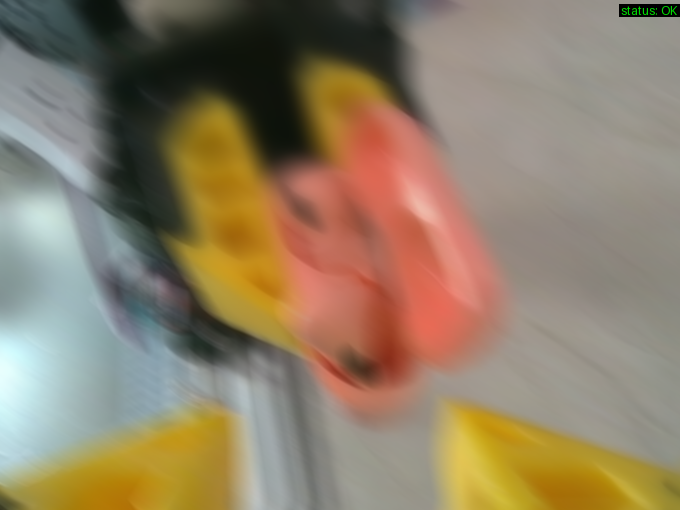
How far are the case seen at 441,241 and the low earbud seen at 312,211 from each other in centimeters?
3.1

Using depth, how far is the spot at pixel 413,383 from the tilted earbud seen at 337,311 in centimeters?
2.0

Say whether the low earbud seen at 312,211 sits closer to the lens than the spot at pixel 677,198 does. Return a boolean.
true

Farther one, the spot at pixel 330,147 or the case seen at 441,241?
spot at pixel 330,147

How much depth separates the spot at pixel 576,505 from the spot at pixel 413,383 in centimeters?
3.4

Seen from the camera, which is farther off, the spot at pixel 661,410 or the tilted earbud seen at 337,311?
spot at pixel 661,410

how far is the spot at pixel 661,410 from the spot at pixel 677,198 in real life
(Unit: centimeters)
16.9

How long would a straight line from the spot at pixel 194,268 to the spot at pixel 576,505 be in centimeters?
8.9

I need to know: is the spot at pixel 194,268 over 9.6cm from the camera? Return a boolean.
true

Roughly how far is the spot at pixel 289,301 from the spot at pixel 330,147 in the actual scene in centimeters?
4.0

